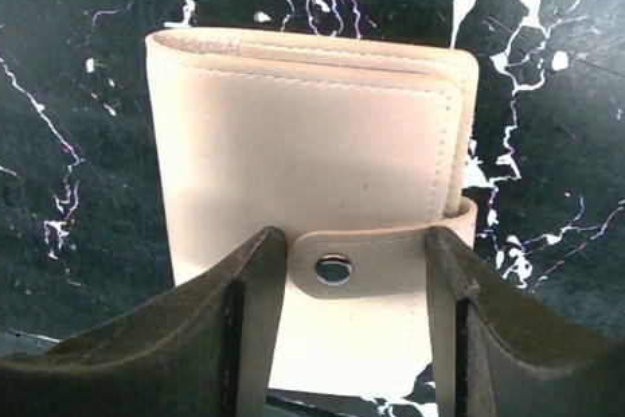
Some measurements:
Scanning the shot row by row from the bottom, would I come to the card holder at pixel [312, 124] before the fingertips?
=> no
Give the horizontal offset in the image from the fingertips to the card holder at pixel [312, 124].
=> left by 0.008 m
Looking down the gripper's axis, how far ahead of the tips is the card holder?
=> roughly 0.014 m
